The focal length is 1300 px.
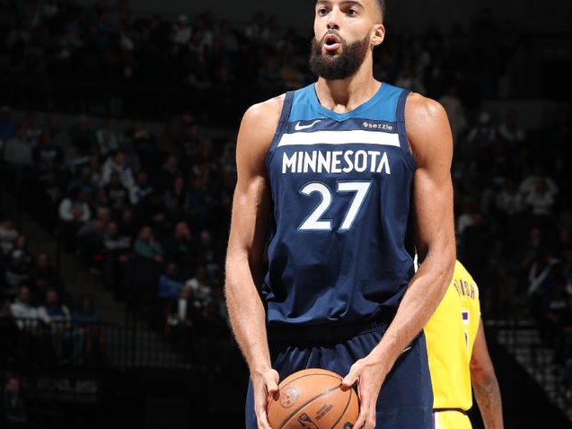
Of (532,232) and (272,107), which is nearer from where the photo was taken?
(272,107)

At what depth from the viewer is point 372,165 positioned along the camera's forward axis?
4.34 metres

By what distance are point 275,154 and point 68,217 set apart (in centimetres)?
1660

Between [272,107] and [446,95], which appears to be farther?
[446,95]

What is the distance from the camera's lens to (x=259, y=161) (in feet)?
14.9

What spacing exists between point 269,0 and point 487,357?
70.8 ft

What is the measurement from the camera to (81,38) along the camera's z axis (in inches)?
950

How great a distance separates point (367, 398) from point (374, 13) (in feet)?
4.41

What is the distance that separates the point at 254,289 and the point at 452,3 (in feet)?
80.1

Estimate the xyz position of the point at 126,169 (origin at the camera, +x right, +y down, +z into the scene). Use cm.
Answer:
(-266, -75, 2168)

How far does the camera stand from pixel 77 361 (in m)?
18.1

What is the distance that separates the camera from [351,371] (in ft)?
13.5

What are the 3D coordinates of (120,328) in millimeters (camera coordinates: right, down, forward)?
(-2364, 1639, 18641)

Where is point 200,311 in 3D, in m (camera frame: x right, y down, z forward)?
(-1.26, 1.44, 19.17)

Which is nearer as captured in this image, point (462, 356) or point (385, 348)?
point (385, 348)

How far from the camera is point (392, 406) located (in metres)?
4.30

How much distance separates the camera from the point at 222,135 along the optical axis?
24.8 meters

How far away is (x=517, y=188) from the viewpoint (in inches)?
912

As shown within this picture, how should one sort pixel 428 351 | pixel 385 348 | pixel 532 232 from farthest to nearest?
pixel 532 232 > pixel 428 351 > pixel 385 348

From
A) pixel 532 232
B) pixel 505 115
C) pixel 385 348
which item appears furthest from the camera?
pixel 505 115

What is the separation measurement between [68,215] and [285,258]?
16.7m

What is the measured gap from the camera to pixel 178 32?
82.5ft

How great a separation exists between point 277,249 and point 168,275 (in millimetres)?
15423
